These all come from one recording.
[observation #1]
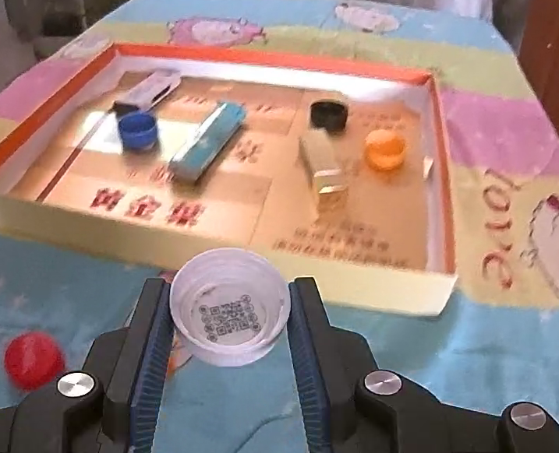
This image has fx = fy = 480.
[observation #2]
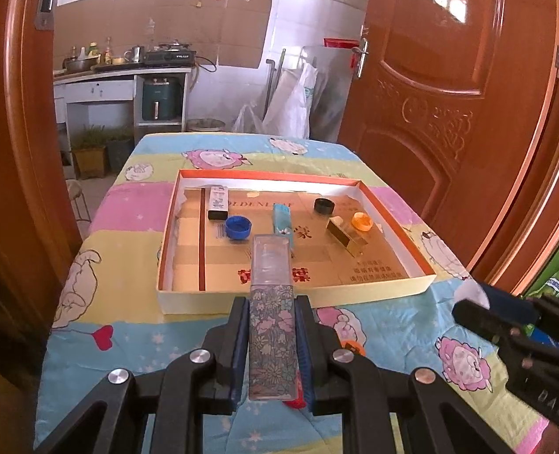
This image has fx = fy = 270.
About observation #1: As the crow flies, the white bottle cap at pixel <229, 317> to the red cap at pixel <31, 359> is 139 mm.
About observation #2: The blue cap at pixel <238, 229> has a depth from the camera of 317 mm.
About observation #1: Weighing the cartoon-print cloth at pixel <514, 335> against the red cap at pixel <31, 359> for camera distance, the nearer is the red cap.
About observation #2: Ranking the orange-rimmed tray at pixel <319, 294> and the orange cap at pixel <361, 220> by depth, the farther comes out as the orange cap.
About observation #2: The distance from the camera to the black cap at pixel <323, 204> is 411 mm.
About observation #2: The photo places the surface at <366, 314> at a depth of 259 mm.
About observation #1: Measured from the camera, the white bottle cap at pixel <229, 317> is 120 mm away.
